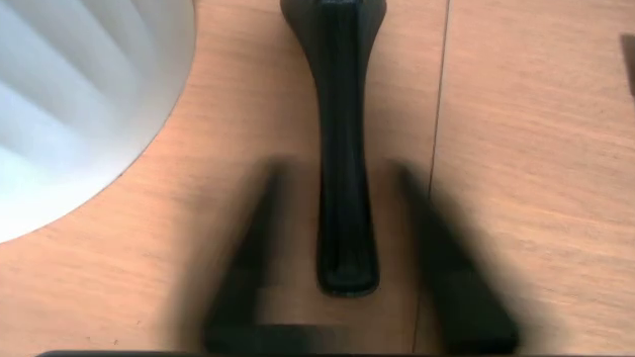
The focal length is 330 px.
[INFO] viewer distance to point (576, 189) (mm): 164
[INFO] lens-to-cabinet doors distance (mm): not found
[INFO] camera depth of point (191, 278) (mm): 142
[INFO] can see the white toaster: no
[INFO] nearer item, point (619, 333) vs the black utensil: black utensil
